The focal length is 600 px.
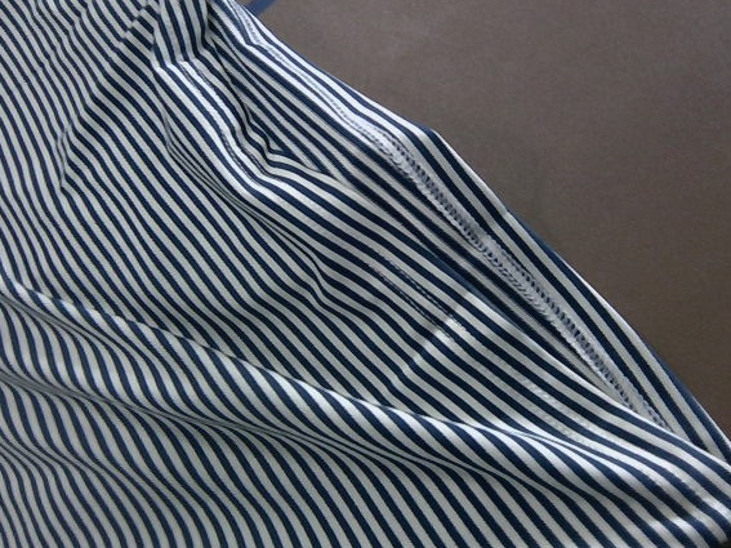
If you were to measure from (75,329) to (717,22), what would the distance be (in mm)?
297

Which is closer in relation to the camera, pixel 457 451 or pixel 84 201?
pixel 457 451

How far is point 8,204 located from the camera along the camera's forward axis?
0.30 m

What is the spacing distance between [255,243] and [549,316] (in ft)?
0.40

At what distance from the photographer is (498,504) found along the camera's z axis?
0.22 metres

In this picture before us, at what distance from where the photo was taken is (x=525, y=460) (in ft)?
0.68

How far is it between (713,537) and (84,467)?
24.5cm

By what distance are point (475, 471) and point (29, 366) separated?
7.86 inches

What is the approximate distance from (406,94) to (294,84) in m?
0.05

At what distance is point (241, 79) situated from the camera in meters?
0.27

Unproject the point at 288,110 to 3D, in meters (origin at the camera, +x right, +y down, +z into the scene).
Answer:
(-0.033, -0.070, 0.255)

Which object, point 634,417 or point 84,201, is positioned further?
point 84,201

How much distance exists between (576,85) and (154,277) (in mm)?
199

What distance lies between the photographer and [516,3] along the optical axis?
0.26 m

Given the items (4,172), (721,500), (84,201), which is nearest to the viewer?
(721,500)

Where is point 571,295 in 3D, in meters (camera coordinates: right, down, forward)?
(0.077, 0.008, 0.222)

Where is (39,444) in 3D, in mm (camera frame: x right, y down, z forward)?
(-146, 76, 271)

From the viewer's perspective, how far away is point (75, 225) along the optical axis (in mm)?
284

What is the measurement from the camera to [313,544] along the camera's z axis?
23.0 centimetres

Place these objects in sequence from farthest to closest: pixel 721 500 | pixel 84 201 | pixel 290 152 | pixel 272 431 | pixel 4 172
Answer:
pixel 4 172
pixel 84 201
pixel 290 152
pixel 272 431
pixel 721 500

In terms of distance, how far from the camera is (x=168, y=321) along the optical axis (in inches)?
10.52

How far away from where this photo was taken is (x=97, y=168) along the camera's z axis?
290 millimetres

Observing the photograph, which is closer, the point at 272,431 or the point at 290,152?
the point at 272,431
